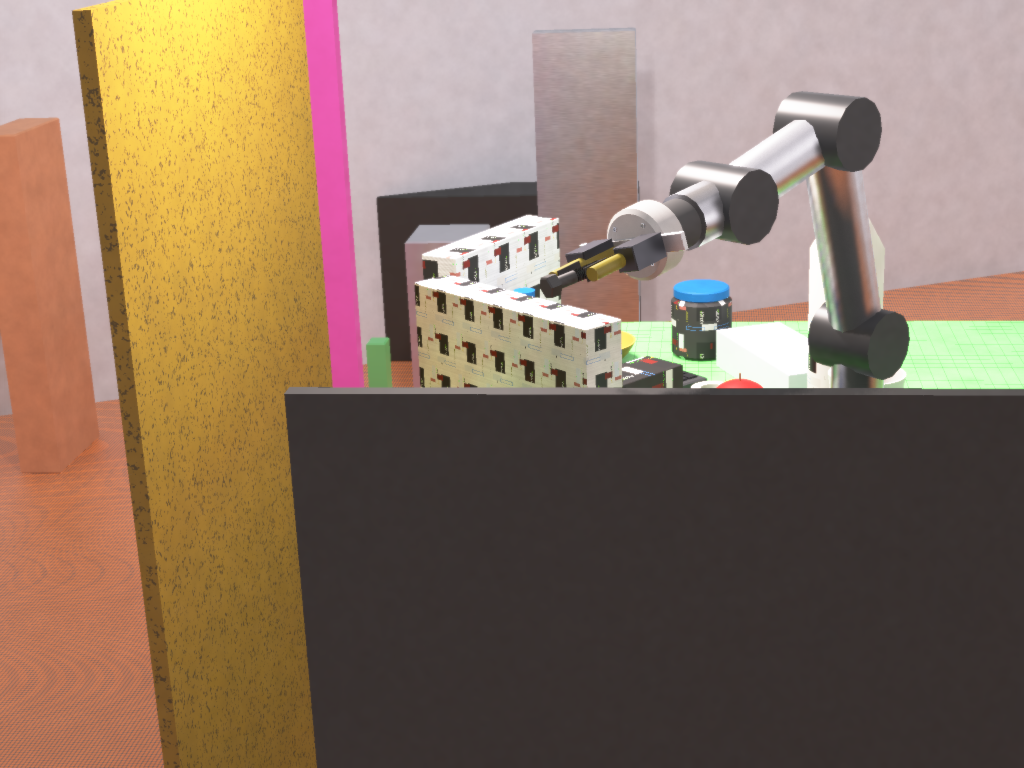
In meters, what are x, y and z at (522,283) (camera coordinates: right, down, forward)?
(0.015, -0.143, 2.251)

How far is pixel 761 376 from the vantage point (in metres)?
2.103

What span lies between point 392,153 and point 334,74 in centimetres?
157.8

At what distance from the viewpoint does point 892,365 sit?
1.692 m

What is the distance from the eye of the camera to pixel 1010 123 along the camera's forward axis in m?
5.792

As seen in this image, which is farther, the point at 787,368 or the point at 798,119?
the point at 787,368

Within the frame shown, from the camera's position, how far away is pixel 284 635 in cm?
229.5

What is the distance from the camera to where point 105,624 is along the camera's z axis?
3.440m

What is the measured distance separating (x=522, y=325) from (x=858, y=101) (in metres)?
0.449

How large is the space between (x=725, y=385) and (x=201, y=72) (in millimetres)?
744

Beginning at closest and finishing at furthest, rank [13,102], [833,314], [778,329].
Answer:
1. [833,314]
2. [778,329]
3. [13,102]

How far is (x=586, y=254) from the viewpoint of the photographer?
4.747ft

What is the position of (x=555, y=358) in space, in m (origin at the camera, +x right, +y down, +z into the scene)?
(0.048, -0.028, 1.746)

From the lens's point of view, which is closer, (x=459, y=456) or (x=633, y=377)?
(x=459, y=456)

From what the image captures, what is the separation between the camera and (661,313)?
18.092 feet

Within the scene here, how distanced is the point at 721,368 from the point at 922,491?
2.571ft

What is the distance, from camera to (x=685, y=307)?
2246mm

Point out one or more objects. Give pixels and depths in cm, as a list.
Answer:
- bolt [558,282]: 138.4 cm
